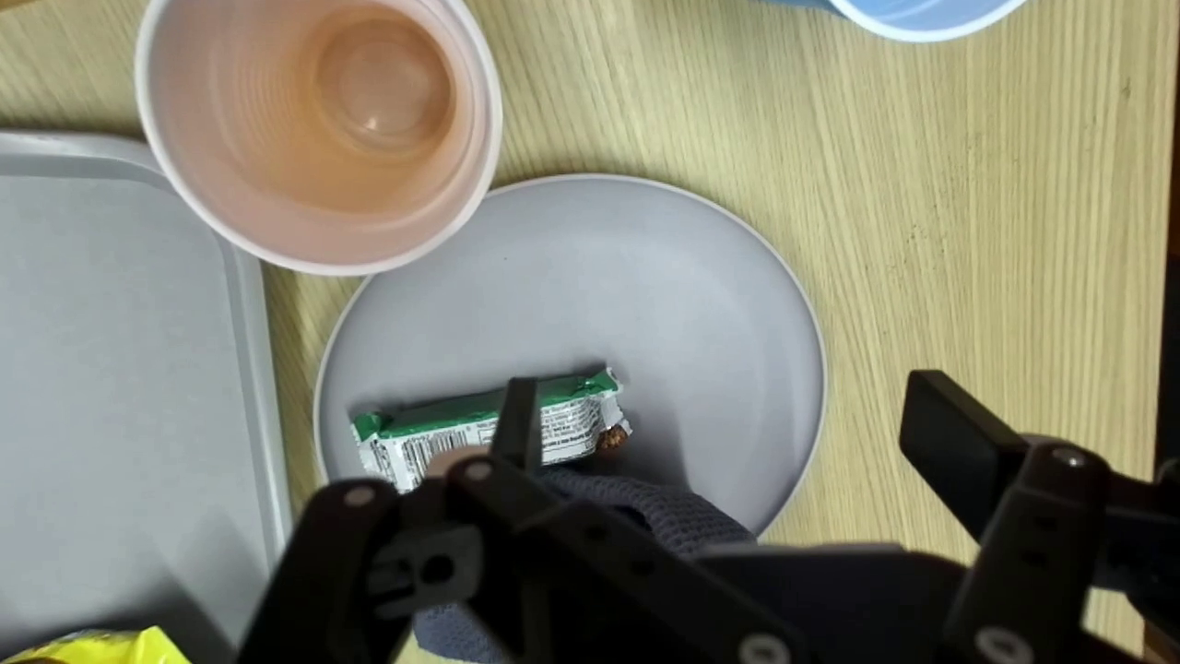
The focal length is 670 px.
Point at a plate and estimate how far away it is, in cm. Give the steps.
Position in the image: (644, 278)
Endpoints: (343, 310), (825, 372)
Size in the image = √((825 - 343)² + (372 - 310)²) = 486 px
Actual size ≈ 24.7 cm
Depth = focal length × actual size / size in the image = 670 × 24.7 / 486 = 34.1 cm
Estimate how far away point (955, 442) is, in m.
0.136
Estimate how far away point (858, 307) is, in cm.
36.8
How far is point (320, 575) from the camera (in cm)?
8.8
